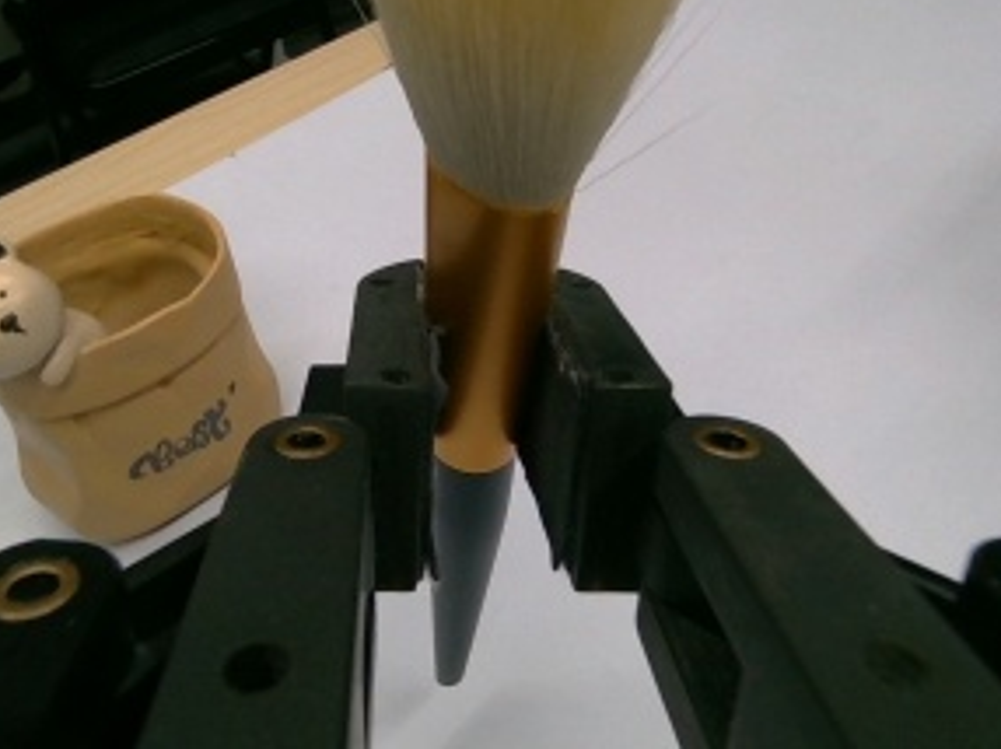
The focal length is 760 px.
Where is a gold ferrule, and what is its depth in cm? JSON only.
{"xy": [491, 246], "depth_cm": 8.4}
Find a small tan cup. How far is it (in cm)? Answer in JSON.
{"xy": [131, 435], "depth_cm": 21.1}
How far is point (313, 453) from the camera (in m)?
0.073
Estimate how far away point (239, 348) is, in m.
0.229
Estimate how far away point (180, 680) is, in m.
0.049
